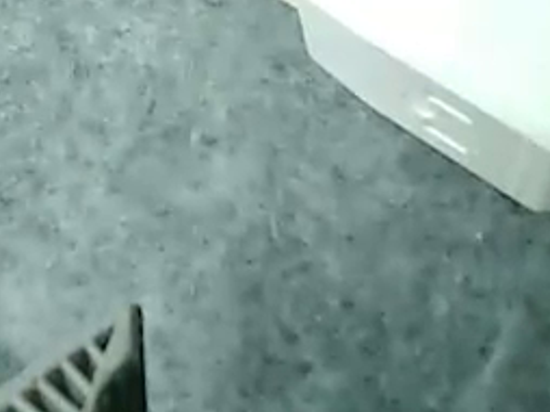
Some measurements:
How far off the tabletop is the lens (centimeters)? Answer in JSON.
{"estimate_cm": 15.3}
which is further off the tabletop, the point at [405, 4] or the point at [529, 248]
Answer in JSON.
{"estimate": "point at [405, 4]"}
